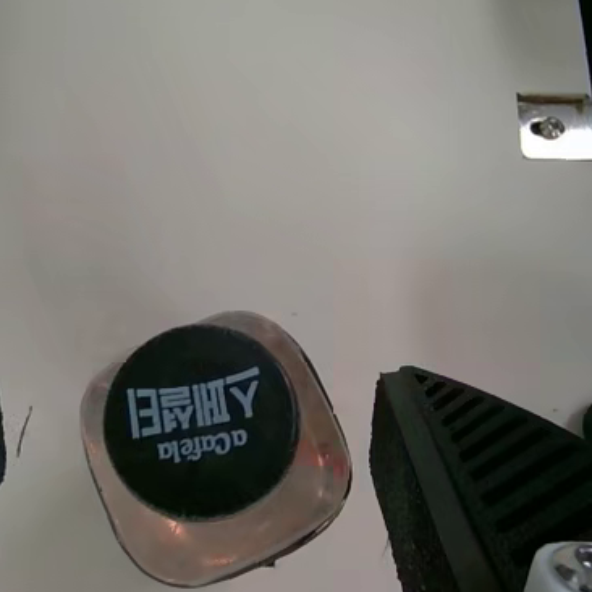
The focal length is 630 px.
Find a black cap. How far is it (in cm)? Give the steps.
Location: (202, 410)
Endpoints: (113, 465), (287, 379)
Span in pixels = sqrt((287 - 113)**2 + (465 - 379)**2) = 194 px
Real span ~ 3.7 cm
Distance from the camera = focal length * real span / span in pixels = 630 * 3.7 / 194 = 12.0 cm
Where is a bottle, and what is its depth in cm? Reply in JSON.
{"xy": [214, 440], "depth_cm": 12.1}
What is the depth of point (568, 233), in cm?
30.8
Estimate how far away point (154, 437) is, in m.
0.121
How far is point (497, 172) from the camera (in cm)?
31.7
